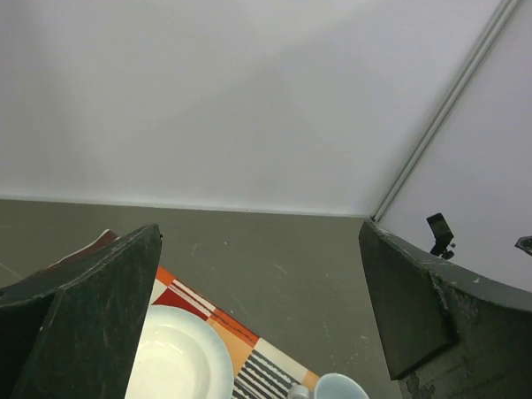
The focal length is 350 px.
Q1. In which lateral direction, left or right, does the light blue mug at 333,386 sit relative to the gripper?
A1. Right

Q2. Please estimate how far the white plate at 182,361 lies ahead of the gripper tips along its pointing axis. No need to be exact. Say it as you would aloud.
A2. Two inches

Q3. Left or right of the claw is the white plate at 182,361?
A3. Left

